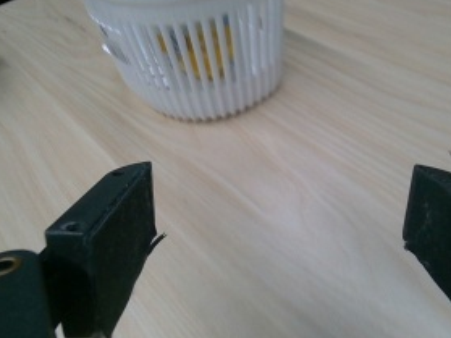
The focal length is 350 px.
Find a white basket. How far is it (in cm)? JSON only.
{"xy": [194, 76], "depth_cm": 22.9}
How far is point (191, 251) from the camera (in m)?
0.199
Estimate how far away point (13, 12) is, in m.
0.429
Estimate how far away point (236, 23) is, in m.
0.211
